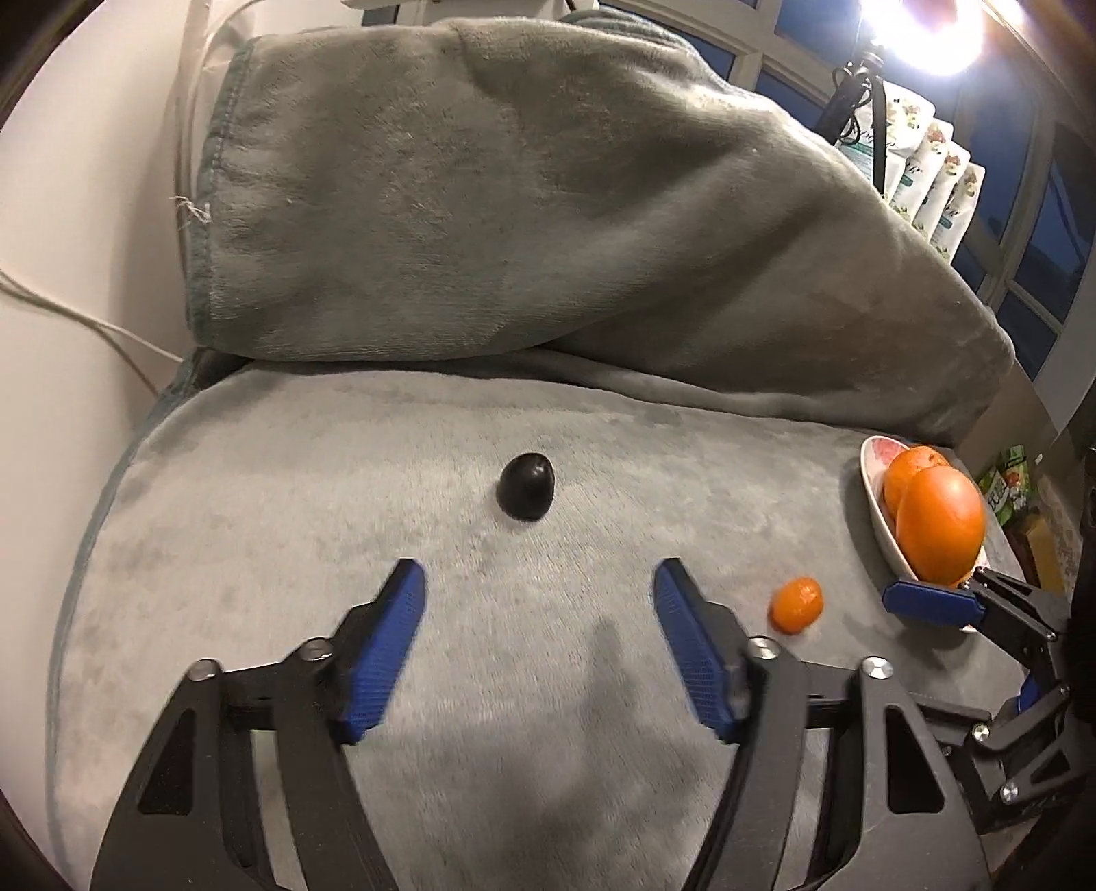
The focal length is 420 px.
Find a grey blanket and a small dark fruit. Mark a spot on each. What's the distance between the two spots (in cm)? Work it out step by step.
Grey blanket: at (549, 227), depth ≈ 18.1 cm
Small dark fruit: at (525, 487), depth ≈ 17.1 cm
Offset across the image ≈ 12.3 cm
Depth offset = 18.1 - 17.1 = 1.0 cm
Distance = √(offset across the image² + depth offset²) = √(12.3² + 1.0²) = 12.3 cm
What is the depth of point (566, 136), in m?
0.150
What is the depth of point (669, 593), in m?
0.106
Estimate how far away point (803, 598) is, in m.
0.155
